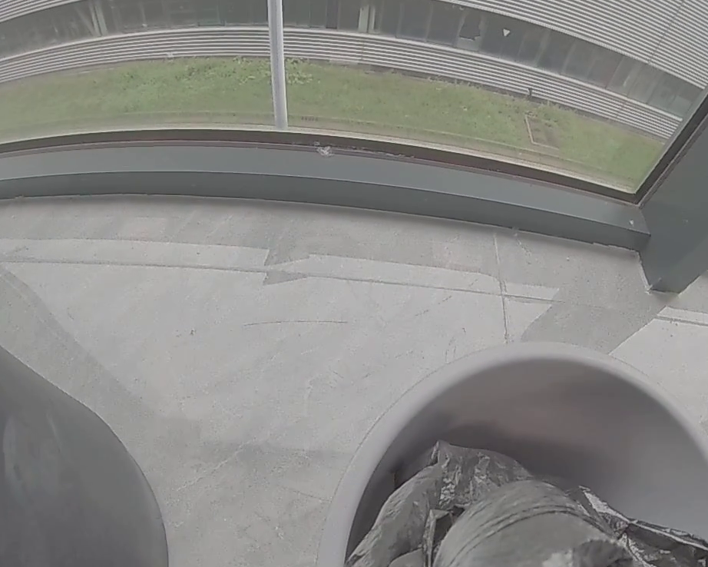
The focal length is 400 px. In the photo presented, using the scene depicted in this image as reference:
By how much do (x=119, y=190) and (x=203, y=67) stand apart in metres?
0.219

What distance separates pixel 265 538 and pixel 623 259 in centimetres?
64.4

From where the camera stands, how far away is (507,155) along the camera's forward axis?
57.9cm

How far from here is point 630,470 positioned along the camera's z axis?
0.189 metres

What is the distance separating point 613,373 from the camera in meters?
0.181

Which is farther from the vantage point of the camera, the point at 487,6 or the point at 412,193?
the point at 412,193

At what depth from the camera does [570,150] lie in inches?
21.68

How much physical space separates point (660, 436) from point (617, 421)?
0.090ft

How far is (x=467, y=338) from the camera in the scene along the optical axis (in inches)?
18.28

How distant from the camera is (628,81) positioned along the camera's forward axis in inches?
17.44

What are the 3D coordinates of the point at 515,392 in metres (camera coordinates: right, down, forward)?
(0.086, 0.057, 0.195)

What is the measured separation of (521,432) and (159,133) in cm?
64.3

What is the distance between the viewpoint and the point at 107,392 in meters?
0.410

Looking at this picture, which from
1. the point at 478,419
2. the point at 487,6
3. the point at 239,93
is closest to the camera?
the point at 478,419

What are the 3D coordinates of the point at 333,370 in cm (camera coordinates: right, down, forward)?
(-2.4, 9.5, 43.5)

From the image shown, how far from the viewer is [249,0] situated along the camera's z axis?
441 mm

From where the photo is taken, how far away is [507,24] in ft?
1.406

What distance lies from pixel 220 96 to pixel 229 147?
0.073m

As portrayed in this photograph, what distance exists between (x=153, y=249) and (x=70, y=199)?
0.215 metres

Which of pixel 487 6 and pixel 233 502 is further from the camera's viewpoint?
pixel 487 6

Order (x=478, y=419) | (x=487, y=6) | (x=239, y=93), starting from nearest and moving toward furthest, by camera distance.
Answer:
(x=478, y=419) < (x=487, y=6) < (x=239, y=93)

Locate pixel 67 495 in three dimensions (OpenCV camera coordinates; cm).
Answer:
(-18.3, 12.1, 20.1)

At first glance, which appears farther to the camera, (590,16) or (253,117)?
(253,117)
